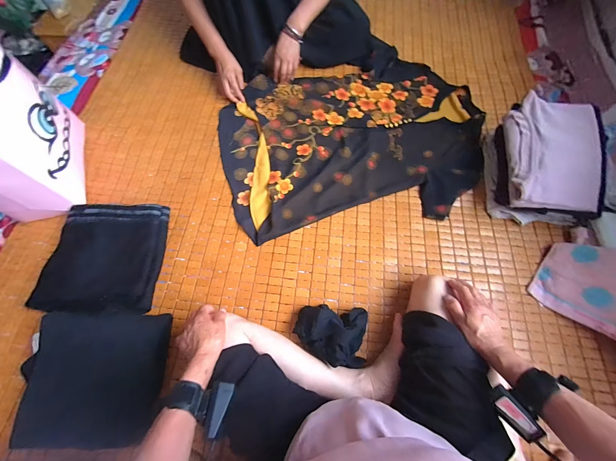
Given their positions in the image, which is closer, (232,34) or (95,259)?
(95,259)

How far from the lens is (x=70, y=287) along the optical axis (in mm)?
575

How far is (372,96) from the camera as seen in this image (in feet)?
2.88

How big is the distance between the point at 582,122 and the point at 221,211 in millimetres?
944

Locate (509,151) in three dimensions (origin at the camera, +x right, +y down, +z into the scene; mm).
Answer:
(504, -197, 650)

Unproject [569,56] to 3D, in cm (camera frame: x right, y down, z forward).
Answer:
(103.0, -68.7, 102.4)

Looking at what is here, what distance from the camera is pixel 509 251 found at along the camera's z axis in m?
0.66

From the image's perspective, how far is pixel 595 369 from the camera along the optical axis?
1.796 feet

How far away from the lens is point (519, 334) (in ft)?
1.90

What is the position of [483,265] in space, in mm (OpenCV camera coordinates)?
(436, 88, 644)

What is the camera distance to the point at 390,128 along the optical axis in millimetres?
822

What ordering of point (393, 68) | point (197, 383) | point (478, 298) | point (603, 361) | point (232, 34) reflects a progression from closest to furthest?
1. point (197, 383)
2. point (478, 298)
3. point (603, 361)
4. point (232, 34)
5. point (393, 68)

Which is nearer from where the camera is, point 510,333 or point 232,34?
point 510,333

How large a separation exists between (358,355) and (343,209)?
36.9 cm

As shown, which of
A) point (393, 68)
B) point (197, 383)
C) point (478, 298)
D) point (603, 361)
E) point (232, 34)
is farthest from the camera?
point (393, 68)

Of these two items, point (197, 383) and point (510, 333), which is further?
point (510, 333)

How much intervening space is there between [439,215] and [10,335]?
1.08 m

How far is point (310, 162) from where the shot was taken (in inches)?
30.39

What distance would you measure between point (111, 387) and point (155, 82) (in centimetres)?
94.7

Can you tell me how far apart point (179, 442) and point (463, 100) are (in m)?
1.10

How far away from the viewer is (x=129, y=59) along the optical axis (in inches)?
37.72

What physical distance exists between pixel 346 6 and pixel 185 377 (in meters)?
1.10

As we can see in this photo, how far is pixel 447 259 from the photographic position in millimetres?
651
